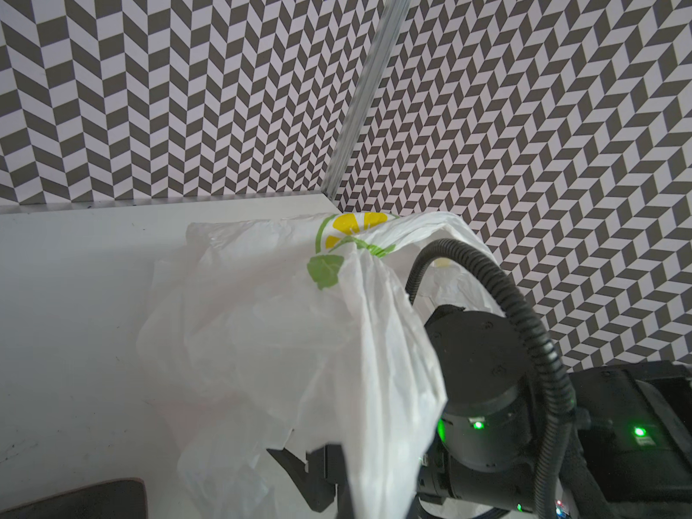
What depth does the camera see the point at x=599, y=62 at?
17 in
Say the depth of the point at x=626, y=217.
17 in
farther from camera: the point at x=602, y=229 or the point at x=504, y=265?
the point at x=504, y=265
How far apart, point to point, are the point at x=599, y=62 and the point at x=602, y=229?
9 in
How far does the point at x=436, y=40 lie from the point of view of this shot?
22 in
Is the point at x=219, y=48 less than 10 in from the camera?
no
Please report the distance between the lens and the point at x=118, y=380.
12 in
